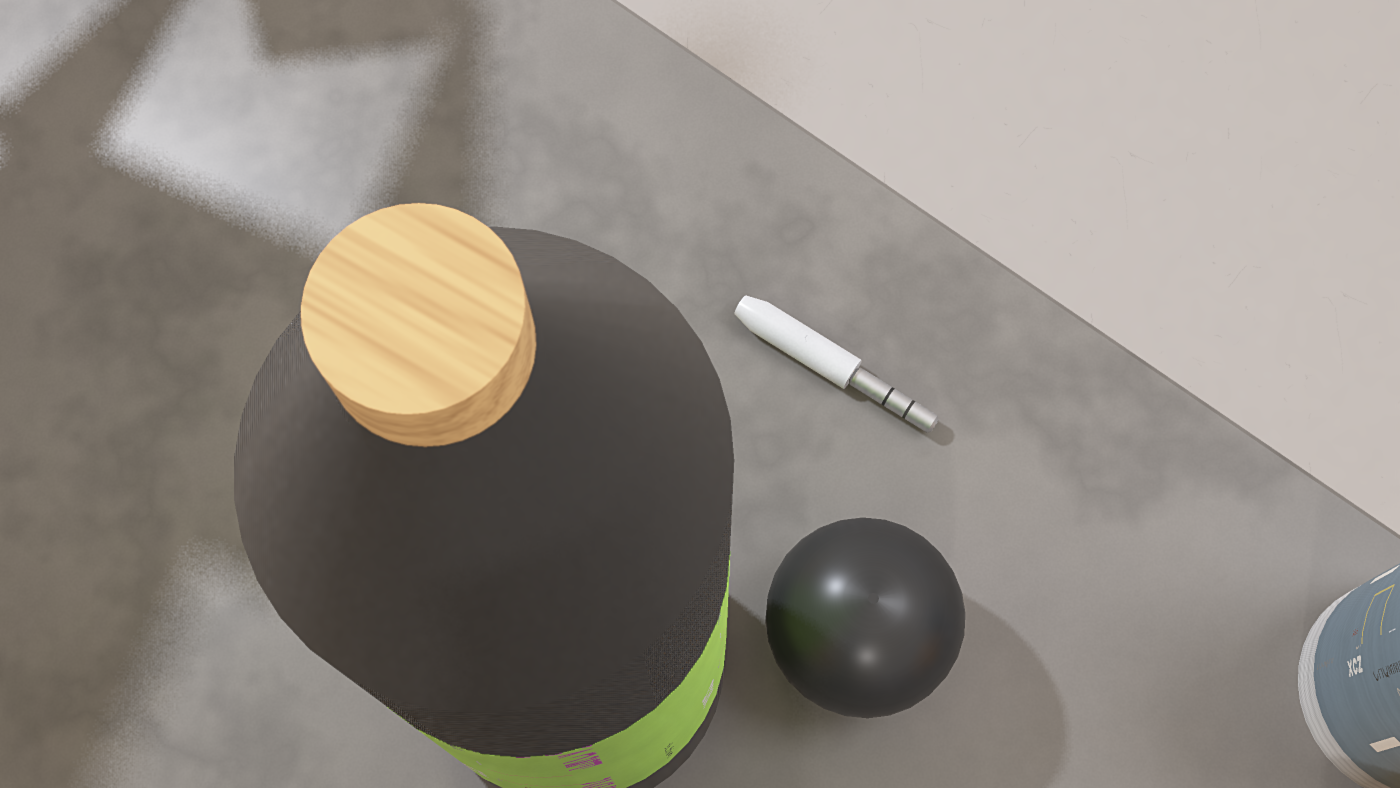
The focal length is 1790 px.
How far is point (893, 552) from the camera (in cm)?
49.3
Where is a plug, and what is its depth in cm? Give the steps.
Position in the image: (827, 359)
Edges: (739, 304), (935, 425)
Size in pixels = √((935 - 739)² + (425 - 304)²) = 230 px
Real size ≈ 7.1 cm
Distance from the camera = focal length × real size / size in pixels = 1790 × 7.1 / 230 = 55.3 cm
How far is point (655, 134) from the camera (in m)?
0.588
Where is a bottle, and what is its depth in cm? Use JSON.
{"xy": [498, 497], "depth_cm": 26.7}
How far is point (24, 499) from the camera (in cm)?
55.3
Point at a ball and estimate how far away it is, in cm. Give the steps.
Position in the image: (865, 617)
Edges: (794, 547), (935, 688)
Size in pixels = √((935 - 794)² + (688 - 547)²) = 199 px
Real size ≈ 5.5 cm
Distance from the camera = focal length × real size / size in pixels = 1790 × 5.5 / 199 = 49.5 cm
